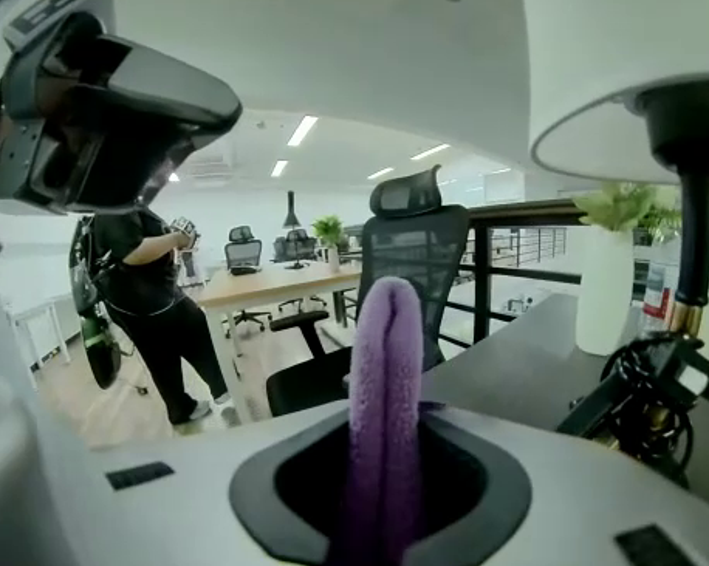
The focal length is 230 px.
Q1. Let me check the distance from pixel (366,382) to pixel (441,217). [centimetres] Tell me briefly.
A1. roughly 69 centimeters

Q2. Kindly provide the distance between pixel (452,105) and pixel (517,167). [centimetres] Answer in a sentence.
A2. I get 206 centimeters.

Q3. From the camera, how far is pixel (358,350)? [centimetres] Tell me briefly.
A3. About 9 centimeters from the camera.

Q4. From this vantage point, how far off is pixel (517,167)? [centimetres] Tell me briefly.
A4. Depth: 341 centimeters.

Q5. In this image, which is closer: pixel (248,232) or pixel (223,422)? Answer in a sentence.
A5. The closer one is pixel (223,422).

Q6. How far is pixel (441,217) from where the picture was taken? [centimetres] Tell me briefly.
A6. 68 centimeters.

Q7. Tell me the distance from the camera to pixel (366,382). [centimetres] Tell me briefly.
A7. Around 8 centimeters.

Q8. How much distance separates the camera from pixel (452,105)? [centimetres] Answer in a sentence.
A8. I'd estimate 236 centimeters.

